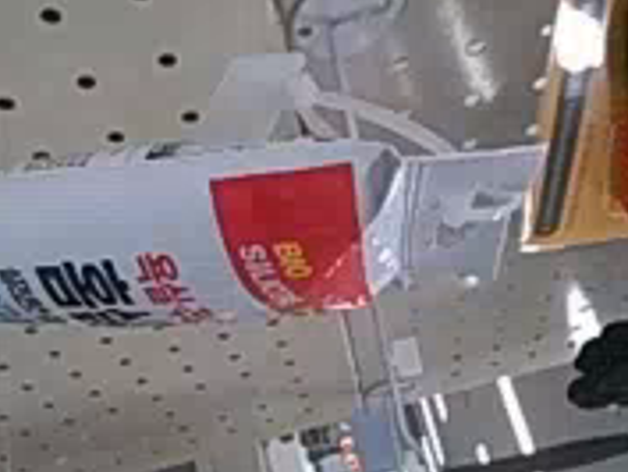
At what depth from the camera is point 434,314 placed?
0.471 m

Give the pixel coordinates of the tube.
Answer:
[143,239]

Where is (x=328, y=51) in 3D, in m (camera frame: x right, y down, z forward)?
(0.005, -0.066, 0.276)

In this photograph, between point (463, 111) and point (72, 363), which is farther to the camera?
point (72, 363)

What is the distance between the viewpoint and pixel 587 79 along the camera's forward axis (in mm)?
207

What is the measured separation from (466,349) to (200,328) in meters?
0.198

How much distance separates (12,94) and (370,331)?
0.274m

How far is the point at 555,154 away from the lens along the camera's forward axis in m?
0.222

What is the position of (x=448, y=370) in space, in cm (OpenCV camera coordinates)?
(9.7, 9.7, 55.1)

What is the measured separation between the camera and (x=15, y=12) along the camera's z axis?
0.783 feet

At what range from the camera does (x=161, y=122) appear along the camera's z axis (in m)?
0.290

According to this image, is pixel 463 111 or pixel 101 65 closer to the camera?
pixel 101 65

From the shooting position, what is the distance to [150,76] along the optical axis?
0.889ft

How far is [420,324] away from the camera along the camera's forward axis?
1.569 feet

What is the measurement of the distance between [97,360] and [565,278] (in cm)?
28.3

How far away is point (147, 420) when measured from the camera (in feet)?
1.661

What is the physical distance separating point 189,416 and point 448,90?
309mm

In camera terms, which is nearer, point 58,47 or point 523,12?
point 58,47
